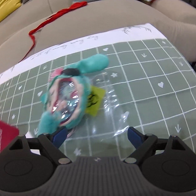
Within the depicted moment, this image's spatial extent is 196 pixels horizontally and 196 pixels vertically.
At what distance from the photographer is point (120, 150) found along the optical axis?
0.167m

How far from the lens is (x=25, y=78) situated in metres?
0.308

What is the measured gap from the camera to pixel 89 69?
0.182 m

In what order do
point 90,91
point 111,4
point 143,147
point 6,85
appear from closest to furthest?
point 143,147, point 90,91, point 6,85, point 111,4

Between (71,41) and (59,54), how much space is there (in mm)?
74

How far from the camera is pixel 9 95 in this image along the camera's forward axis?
28.9 cm

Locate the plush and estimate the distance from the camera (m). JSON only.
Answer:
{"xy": [68, 96], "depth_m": 0.179}

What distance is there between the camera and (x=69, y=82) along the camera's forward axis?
18.1cm

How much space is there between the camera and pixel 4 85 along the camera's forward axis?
0.328 meters

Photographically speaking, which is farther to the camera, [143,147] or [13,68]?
[13,68]

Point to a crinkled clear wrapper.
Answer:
(114, 108)

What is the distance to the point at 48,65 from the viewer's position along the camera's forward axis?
30.9 cm

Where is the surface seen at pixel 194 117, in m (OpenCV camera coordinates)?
(0.191, 0.037, 0.160)

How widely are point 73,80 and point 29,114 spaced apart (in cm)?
15.8

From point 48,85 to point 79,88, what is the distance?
0.141 m

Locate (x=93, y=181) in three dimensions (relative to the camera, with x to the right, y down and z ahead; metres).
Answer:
(-0.002, 0.037, 0.039)

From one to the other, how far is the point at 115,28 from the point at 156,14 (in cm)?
30.1

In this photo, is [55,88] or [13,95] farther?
[13,95]

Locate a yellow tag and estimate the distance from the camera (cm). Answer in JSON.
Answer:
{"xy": [95, 98], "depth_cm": 17.6}

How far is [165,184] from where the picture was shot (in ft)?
0.110
